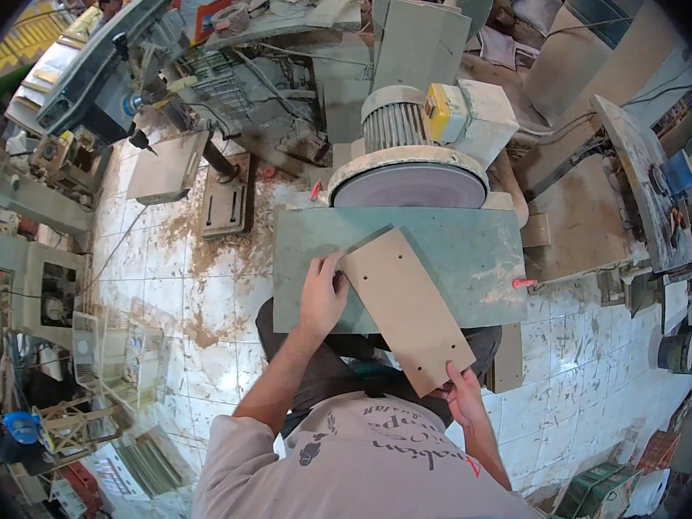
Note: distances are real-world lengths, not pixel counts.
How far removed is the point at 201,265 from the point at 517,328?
1.365 meters

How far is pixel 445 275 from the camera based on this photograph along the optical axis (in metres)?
0.477

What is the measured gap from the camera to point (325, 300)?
407 mm

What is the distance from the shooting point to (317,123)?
1.214 m

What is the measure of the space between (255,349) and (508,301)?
0.973 metres

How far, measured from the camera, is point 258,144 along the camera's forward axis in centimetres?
120.8

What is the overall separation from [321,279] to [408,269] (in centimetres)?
15.4

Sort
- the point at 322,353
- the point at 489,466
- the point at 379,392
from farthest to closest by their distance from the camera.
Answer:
the point at 322,353 → the point at 379,392 → the point at 489,466

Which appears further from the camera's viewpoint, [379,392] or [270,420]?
[379,392]

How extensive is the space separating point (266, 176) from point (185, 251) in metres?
0.548

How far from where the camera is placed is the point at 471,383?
39.9 cm

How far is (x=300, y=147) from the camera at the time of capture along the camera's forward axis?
1.166m

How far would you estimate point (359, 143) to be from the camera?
0.566 metres

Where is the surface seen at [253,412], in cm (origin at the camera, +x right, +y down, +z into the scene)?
(-14.1, 23.2, 33.8)

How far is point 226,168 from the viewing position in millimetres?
1079

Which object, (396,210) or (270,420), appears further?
(396,210)

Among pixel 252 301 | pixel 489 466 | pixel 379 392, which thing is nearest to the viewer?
pixel 489 466

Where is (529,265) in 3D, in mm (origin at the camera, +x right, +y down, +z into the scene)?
(843, 21, 1013)

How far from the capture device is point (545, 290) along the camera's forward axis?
1.020 meters

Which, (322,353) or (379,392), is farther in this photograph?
(322,353)

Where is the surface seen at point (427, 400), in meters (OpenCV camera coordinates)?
(0.182, 0.313, 0.514)

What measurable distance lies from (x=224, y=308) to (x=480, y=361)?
3.330 feet

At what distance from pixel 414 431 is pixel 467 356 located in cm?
18.9
